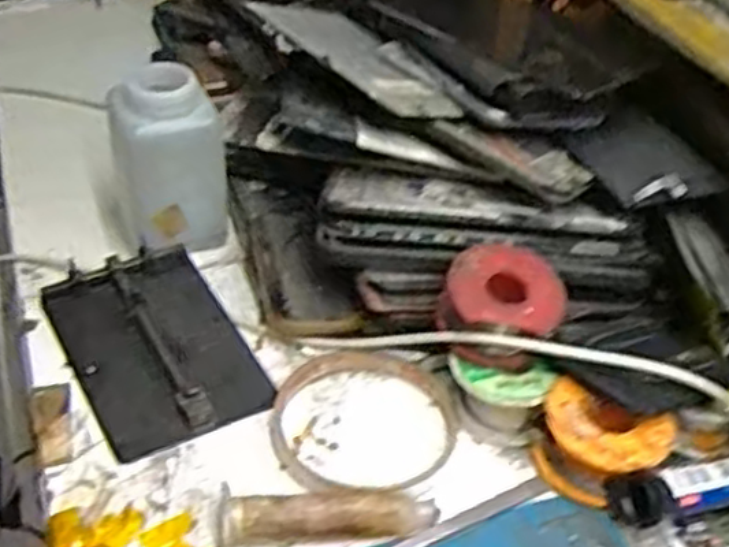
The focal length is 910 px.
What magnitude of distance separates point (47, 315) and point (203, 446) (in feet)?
0.394

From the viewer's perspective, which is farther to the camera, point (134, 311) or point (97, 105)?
point (97, 105)

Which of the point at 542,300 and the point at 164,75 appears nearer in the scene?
the point at 542,300

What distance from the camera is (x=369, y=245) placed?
1.462ft

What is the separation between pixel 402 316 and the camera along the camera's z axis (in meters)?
0.429

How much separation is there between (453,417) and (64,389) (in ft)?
0.599

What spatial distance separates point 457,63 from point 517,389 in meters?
0.175

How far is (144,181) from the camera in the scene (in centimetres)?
47.7

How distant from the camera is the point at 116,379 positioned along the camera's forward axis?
0.427 metres

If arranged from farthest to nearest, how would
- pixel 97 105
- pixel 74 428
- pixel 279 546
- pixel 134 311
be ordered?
pixel 97 105 > pixel 134 311 > pixel 74 428 > pixel 279 546

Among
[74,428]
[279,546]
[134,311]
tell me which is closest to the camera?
[279,546]

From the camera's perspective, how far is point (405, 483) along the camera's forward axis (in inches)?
15.18

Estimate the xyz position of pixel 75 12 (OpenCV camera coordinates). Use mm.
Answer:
(-235, -212, 745)

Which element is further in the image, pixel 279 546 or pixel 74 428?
pixel 74 428

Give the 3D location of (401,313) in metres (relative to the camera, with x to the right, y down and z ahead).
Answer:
(0.017, 0.019, 0.429)

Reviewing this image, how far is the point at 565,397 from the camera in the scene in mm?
394

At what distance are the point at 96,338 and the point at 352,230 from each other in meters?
0.137

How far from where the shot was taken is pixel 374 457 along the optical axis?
0.402 m

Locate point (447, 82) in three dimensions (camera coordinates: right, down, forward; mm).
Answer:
(42, -96, 463)

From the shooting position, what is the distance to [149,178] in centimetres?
47.8

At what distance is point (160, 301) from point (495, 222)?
0.564 ft

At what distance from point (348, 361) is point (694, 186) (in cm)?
18.3

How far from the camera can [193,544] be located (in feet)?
1.192
